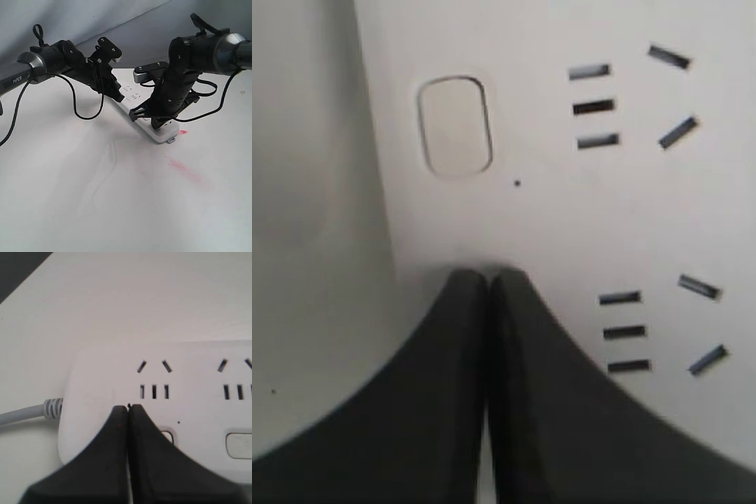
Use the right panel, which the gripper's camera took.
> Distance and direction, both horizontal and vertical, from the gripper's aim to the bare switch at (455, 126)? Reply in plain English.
In the plane at right angles to the fingers, the tool must move to align with the bare switch at (455, 126) by 0.6 cm to the left and 3.8 cm up.
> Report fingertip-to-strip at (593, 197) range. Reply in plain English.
Distance from the claw tips to the strip at (593, 197) is estimated at 3.4 cm.
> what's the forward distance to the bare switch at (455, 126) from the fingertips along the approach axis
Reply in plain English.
For the fingertips to be even with the bare switch at (455, 126), the arm must advance 1.6 cm.
